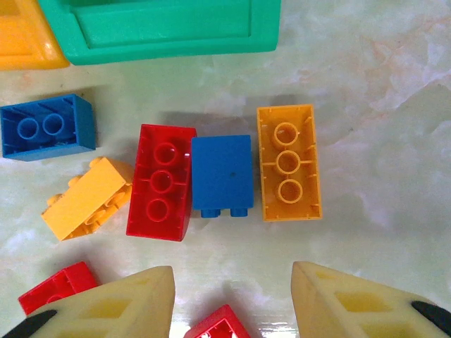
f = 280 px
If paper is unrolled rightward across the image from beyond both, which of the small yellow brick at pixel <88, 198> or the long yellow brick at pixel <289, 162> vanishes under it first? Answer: the small yellow brick
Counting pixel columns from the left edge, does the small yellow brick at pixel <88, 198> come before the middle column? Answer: yes
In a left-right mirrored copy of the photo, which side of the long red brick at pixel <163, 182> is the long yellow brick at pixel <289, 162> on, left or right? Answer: left
